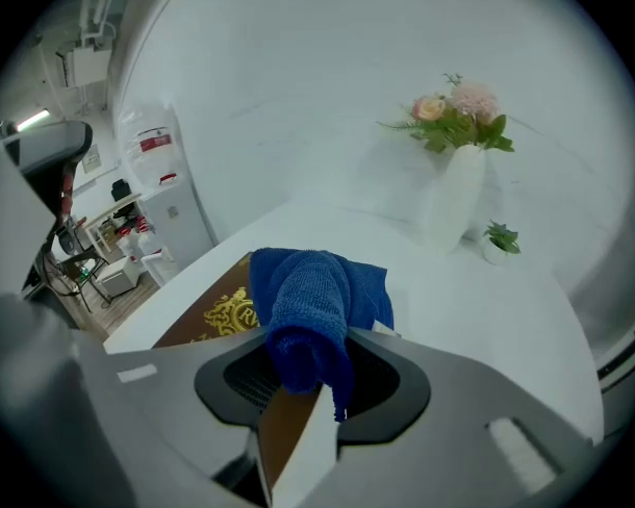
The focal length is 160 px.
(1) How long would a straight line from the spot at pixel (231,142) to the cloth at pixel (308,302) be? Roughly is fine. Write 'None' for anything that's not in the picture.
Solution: about 65 cm
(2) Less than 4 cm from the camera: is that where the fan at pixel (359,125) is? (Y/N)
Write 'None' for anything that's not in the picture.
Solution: None
